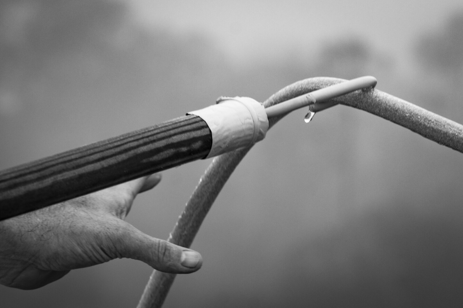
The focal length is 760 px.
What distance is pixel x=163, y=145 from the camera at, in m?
~0.480 m
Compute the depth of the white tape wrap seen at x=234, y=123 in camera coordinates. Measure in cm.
~50.5 cm
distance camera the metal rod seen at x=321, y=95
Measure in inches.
~20.8 in
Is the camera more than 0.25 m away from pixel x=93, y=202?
yes
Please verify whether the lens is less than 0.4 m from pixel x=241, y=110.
no
